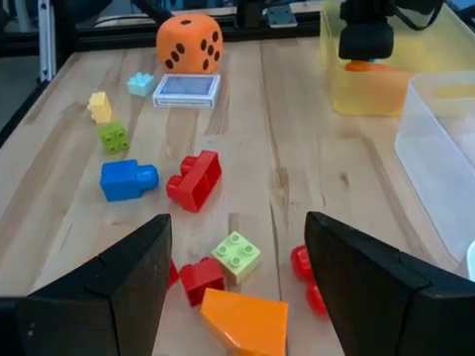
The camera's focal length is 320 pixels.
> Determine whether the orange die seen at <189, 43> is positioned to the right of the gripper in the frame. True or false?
false
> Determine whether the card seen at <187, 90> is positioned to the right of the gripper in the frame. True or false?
false
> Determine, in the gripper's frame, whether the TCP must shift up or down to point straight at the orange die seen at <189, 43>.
up
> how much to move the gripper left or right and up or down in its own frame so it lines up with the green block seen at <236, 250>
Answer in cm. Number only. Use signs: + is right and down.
(0.8, 10.4)
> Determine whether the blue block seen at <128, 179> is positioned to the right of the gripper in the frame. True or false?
false
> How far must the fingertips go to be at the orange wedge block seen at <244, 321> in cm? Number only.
14.5
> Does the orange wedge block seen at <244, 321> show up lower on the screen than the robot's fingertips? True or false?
true
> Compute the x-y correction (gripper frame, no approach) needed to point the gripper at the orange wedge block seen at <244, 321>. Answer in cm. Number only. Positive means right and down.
(1.1, 12.0)
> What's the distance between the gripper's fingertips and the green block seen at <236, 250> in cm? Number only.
17.8
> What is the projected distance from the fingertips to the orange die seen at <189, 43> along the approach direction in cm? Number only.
42.9
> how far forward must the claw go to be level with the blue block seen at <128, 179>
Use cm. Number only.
22.0
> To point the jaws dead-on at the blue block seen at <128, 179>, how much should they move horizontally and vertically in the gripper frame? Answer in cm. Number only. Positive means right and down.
(-10.2, 6.6)
